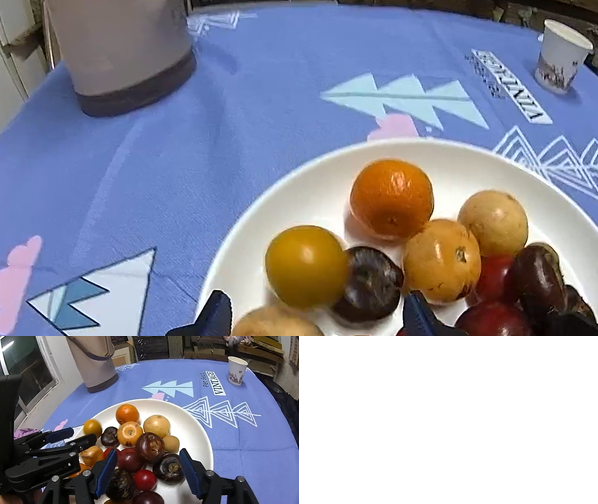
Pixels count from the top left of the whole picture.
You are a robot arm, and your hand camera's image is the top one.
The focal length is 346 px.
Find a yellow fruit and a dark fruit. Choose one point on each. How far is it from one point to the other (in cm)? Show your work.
Yellow fruit: at (307, 266), depth: about 14.2 cm
Dark fruit: at (366, 284), depth: about 16.5 cm
Difference across the image: about 3.1 cm
Depth difference = 16.5 - 14.2 = 2.3 cm
Straight-line distance = sqrt(difference across the image^2 + depth difference^2) = sqrt(3.1^2 + 2.3^2) = 3.9 cm
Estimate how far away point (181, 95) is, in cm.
33.3
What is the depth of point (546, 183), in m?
0.202
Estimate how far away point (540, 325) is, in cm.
13.7
